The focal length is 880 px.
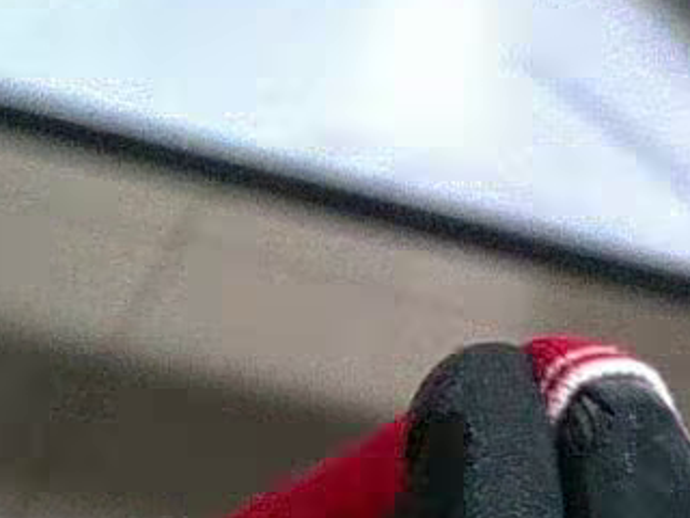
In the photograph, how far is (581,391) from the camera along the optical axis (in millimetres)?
76

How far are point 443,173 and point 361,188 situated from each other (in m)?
0.02

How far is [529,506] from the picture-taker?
63 mm

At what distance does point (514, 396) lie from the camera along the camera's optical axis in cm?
7.6

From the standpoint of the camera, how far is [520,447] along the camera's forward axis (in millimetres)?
69

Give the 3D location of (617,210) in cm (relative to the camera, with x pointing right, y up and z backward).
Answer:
(7.8, 1.4, -24.5)

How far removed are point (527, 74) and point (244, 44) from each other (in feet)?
0.30

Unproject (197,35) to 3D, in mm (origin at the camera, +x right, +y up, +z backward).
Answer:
(-42, 64, -267)

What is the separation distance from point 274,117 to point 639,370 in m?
0.18

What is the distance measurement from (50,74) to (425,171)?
0.332 ft

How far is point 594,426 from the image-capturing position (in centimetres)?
7.1

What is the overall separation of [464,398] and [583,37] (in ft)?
0.86

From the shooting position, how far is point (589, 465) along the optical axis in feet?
0.22

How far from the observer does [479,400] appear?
0.245 feet

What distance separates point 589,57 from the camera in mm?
301

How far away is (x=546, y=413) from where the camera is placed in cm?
7.5

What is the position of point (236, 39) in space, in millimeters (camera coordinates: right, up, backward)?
(-31, 64, -269)
